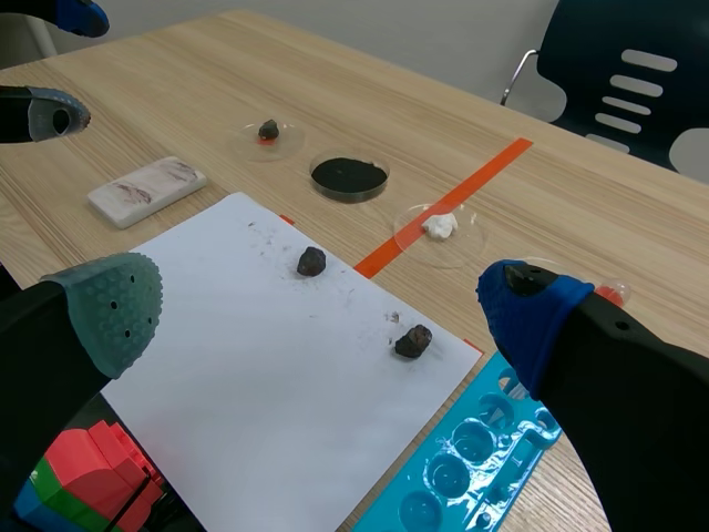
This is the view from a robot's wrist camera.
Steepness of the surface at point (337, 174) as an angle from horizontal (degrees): 2
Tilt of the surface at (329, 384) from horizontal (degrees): 1
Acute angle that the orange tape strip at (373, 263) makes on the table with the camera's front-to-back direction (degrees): 41
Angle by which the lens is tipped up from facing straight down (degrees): 43
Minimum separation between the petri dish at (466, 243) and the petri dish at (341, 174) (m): 0.036
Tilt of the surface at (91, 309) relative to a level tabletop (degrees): 83
